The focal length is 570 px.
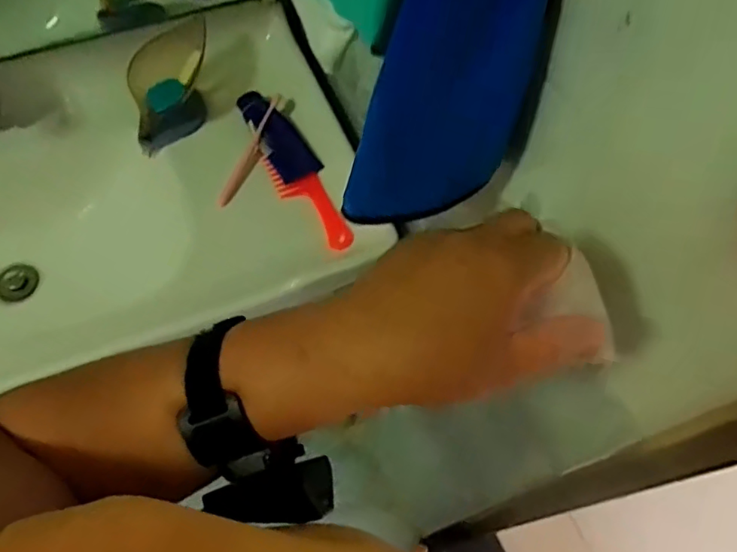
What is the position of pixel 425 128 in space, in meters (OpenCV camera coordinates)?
(0.042, -0.109, 0.427)

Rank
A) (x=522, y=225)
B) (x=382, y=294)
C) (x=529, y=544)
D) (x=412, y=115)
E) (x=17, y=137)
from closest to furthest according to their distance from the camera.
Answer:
(x=382, y=294), (x=522, y=225), (x=412, y=115), (x=17, y=137), (x=529, y=544)

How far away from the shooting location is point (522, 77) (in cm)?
39.2

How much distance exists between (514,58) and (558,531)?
45.31 inches

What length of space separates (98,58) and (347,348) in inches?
27.64

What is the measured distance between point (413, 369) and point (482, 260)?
0.063 m

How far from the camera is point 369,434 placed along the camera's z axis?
1.291m

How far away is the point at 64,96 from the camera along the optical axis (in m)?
0.774

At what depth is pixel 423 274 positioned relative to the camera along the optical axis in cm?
27.3

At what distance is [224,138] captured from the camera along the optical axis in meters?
0.832

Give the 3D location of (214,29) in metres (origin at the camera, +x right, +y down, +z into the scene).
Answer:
(-0.212, -0.341, 0.774)

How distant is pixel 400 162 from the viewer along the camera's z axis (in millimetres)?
450

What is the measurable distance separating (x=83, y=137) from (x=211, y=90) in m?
0.202

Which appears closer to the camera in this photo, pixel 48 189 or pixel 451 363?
pixel 451 363

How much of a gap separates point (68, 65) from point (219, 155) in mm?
235

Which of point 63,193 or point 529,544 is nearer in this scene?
point 63,193

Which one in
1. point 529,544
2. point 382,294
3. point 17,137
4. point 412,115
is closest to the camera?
point 382,294

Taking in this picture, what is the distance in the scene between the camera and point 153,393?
304mm

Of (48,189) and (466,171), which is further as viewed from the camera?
(48,189)

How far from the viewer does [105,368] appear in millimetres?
323

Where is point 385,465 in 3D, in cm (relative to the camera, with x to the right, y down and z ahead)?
(3.7, 43.6, 131.3)

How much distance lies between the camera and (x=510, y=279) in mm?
278

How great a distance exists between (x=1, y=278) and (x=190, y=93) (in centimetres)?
39.5
